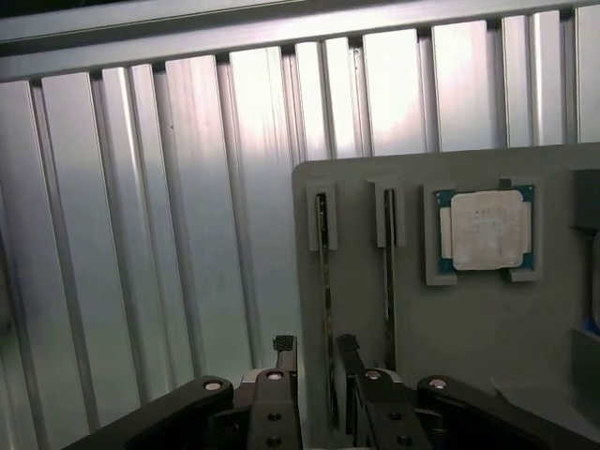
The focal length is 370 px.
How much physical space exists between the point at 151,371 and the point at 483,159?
246 millimetres

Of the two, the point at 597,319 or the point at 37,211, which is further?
the point at 37,211

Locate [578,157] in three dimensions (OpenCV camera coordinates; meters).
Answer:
(0.159, -0.041, 0.208)

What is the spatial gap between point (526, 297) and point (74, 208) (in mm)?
285

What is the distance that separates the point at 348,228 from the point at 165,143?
125mm

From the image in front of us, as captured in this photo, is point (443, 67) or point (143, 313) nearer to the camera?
point (443, 67)

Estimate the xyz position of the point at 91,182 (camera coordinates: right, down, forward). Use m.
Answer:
(-0.132, -0.030, 0.233)

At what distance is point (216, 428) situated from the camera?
0.301 feet

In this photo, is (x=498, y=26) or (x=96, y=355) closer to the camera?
(x=498, y=26)

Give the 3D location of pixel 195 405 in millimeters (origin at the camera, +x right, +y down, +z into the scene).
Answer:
(-25, 42, 88)

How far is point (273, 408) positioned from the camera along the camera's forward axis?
8.8cm

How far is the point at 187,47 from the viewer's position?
0.222 metres

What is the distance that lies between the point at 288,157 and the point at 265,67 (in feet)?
0.183

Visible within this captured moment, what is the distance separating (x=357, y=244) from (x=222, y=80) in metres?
0.129

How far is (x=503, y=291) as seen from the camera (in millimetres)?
216

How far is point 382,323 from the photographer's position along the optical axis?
0.729 feet

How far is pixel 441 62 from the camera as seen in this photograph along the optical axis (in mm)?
215

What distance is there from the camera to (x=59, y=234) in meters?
0.239

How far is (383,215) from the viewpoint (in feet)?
0.650

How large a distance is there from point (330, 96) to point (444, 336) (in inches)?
6.30

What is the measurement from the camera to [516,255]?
7.95 inches
